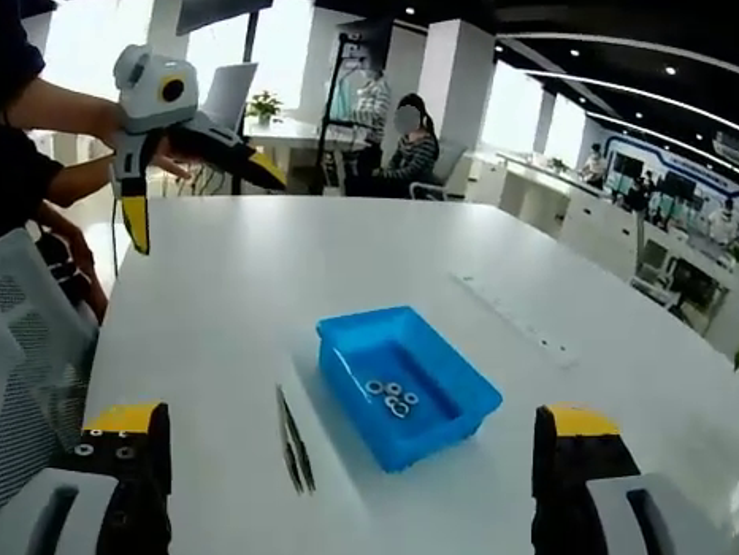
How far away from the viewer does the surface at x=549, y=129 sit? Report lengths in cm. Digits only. 509.9
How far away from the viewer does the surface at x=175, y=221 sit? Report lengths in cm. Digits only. 61.1
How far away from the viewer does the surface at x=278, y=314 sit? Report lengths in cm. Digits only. 42.0
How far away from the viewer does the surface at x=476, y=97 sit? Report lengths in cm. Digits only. 391.7
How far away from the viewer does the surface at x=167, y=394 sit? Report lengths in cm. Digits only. 26.8
